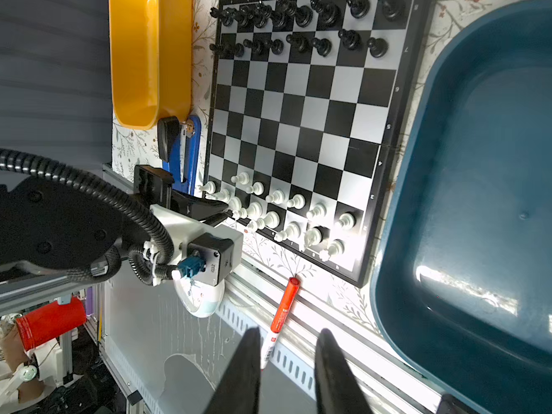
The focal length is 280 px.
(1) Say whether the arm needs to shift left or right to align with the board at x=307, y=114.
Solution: right
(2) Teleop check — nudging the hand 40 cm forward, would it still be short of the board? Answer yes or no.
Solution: no
